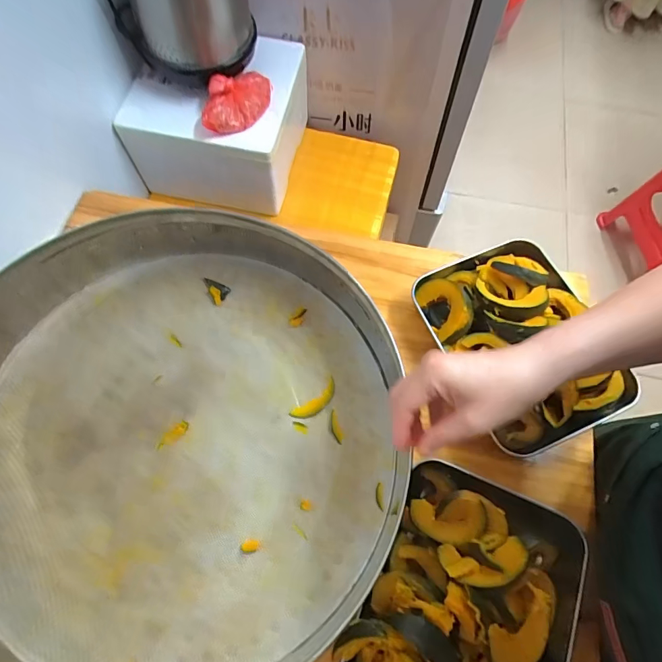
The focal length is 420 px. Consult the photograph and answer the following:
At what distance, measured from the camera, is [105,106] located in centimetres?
67.4

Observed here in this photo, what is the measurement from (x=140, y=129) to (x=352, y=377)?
0.54 meters

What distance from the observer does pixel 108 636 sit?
1.379 feet

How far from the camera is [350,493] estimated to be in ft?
1.58

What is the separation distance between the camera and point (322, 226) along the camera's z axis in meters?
0.84

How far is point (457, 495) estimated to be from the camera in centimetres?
44.8

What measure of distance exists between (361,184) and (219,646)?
2.588 feet

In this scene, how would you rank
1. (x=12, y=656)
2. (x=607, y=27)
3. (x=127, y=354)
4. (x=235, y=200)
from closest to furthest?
1. (x=12, y=656)
2. (x=127, y=354)
3. (x=235, y=200)
4. (x=607, y=27)

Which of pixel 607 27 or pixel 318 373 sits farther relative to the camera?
pixel 607 27

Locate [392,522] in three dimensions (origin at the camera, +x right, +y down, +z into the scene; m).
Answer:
(0.068, 0.212, 0.465)

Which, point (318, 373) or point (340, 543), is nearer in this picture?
point (340, 543)

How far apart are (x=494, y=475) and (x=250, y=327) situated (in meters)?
0.36

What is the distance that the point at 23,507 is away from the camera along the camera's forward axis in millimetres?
463

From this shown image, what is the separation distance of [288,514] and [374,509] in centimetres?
9.7

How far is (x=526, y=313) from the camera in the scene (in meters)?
0.49

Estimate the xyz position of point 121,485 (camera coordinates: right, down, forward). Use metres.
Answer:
(-0.236, 0.174, 0.473)

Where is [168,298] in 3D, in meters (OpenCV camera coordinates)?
(-0.220, -0.043, 0.566)

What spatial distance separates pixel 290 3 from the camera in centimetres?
69.0

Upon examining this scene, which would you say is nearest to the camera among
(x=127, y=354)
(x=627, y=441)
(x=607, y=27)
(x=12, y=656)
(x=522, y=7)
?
(x=12, y=656)

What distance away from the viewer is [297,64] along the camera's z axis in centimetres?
79.7

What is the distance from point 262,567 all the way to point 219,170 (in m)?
0.62

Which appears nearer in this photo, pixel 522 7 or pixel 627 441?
pixel 627 441

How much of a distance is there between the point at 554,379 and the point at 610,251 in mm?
1704
